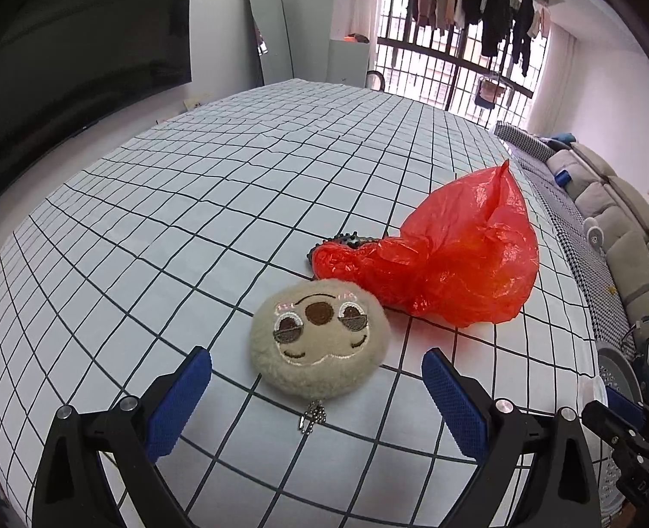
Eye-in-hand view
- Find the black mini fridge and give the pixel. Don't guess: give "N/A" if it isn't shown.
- N/A
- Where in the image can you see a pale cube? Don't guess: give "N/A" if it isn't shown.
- N/A
- closest to cam between point (391, 137) and the red bag at pixel (455, 267)? Don't guess: give "N/A" if it isn't shown.
- the red bag at pixel (455, 267)
- How much is the distance from point (494, 133) to point (272, 274)? Report lengths in inches. A rough figure will do. Write numbers in words.
- one hundred seventeen inches
